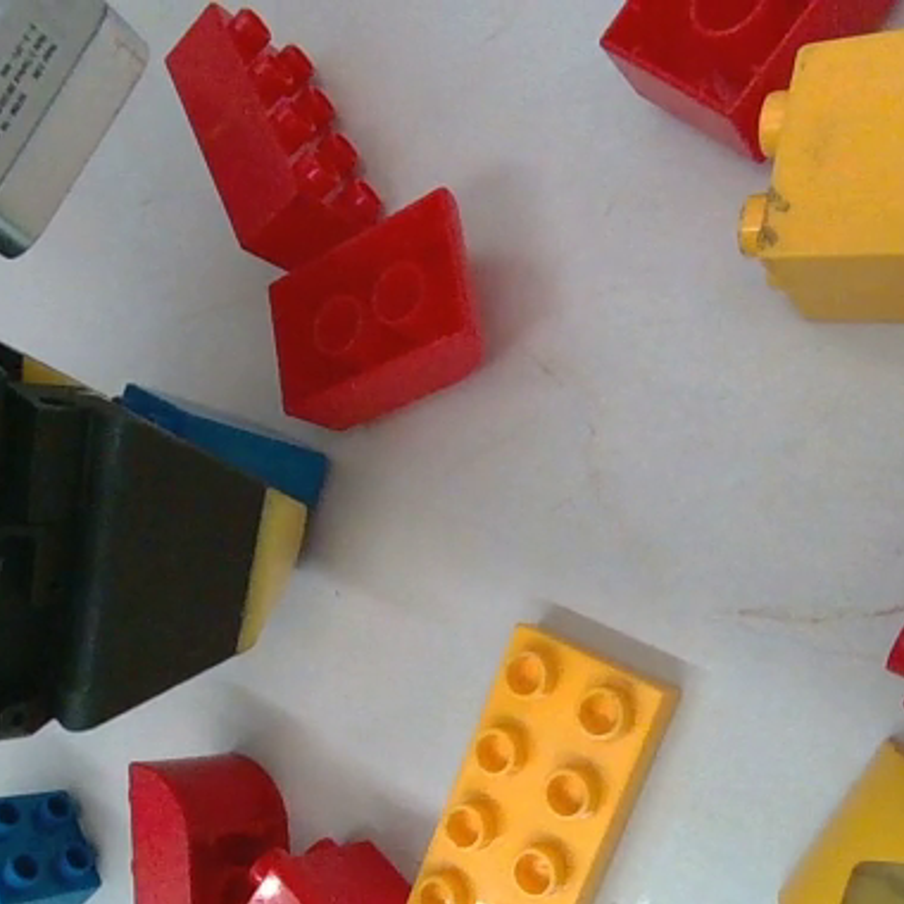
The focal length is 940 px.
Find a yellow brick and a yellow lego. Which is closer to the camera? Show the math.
Yellow brick: pixel (898, 814), depth ≈ 13.3 cm
Yellow lego: pixel (569, 731), depth ≈ 17.0 cm
Comparison: 13.3 < 17.0
Closer to the camera: yellow brick
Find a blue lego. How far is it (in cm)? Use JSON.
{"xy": [10, 867], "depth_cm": 24.3}
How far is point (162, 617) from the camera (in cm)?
17.2
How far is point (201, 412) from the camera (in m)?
0.230
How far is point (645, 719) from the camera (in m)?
0.162
